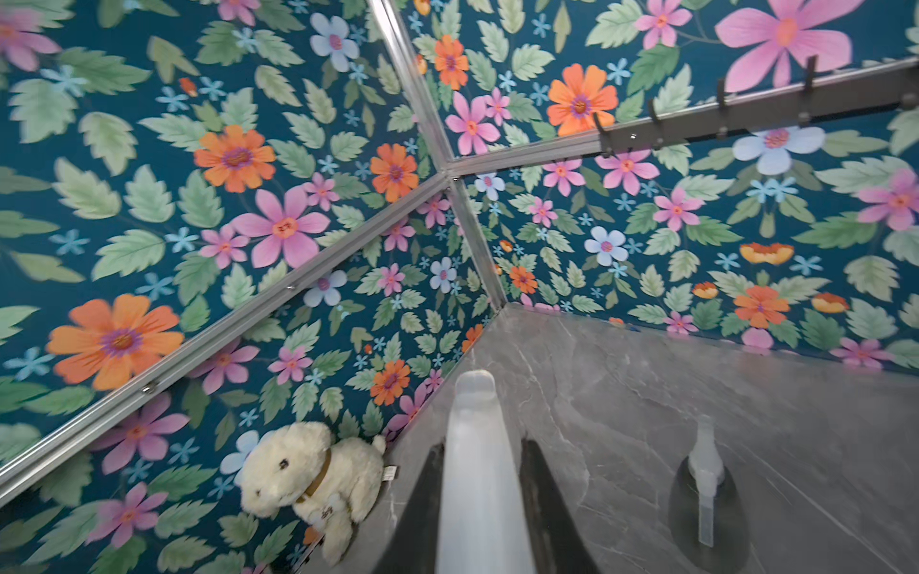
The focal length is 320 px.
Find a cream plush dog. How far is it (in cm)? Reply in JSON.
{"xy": [304, 473], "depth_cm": 53.5}
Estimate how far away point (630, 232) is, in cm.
60.7
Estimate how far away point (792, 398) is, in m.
0.485
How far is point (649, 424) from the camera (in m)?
0.524
